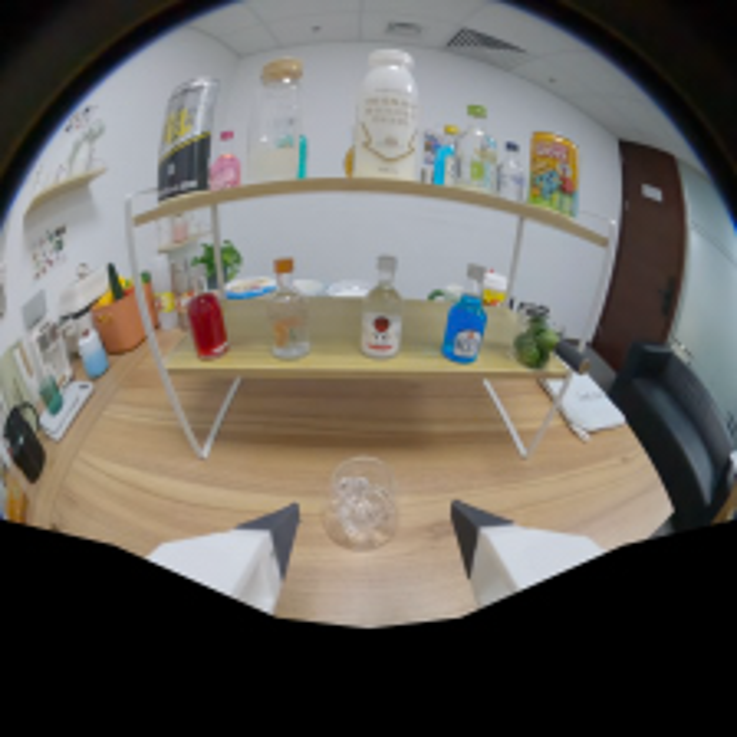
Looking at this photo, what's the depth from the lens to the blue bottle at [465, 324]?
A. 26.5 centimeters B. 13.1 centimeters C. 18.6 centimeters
A
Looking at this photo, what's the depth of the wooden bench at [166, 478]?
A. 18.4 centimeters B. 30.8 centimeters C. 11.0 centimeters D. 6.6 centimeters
B
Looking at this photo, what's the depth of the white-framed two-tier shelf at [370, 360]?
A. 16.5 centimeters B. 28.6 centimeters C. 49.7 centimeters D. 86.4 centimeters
B
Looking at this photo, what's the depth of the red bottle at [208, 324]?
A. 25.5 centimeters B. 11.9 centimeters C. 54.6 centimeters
A
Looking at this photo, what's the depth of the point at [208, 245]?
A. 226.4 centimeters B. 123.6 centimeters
B
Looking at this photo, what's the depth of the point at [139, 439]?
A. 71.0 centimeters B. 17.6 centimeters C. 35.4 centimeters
C
